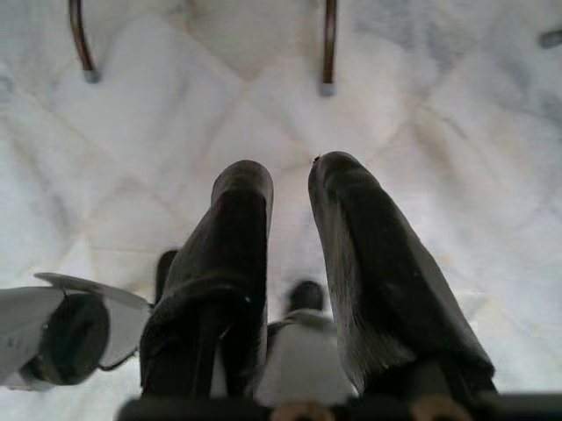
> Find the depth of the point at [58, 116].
68.7 cm.
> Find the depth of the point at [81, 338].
32.2 cm.
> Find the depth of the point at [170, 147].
66.6 cm.
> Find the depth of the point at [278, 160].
64.9 cm.
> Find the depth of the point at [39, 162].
68.8 cm.
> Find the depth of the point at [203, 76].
66.7 cm.
